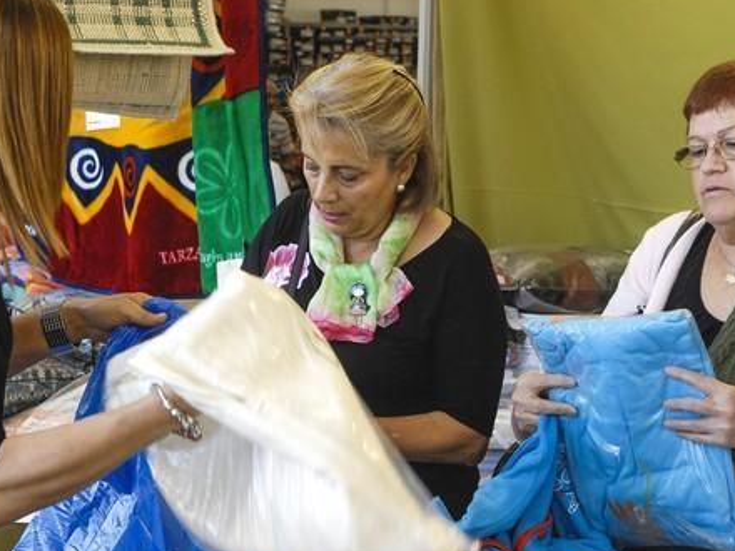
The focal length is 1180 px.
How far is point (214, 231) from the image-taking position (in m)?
2.67

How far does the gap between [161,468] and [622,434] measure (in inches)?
25.9

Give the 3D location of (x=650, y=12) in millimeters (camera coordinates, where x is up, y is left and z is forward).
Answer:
(738, -794, 3354)

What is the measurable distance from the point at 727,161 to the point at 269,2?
2.91m

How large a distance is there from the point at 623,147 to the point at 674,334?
2.02 meters

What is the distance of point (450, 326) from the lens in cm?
171

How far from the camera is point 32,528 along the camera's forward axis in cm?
134

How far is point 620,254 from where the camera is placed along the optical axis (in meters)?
3.30

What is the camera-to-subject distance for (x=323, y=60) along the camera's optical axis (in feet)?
14.5

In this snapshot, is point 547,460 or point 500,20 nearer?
point 547,460

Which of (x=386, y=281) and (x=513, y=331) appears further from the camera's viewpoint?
(x=513, y=331)

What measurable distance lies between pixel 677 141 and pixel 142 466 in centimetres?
243

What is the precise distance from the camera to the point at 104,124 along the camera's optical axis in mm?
2765

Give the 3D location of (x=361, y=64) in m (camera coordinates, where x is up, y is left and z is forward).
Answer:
(0.31, 0.01, 1.75)

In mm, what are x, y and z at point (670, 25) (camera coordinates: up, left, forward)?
(690, -837, 3304)

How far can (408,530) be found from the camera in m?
0.95

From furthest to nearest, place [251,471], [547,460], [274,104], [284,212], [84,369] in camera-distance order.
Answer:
[274,104], [84,369], [284,212], [547,460], [251,471]

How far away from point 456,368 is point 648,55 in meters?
1.95

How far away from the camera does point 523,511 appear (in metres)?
1.60

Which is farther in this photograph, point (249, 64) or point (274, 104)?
point (274, 104)

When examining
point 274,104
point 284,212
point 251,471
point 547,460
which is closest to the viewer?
point 251,471

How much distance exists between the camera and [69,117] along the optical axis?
1.15 m

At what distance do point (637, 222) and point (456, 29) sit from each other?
2.61 feet
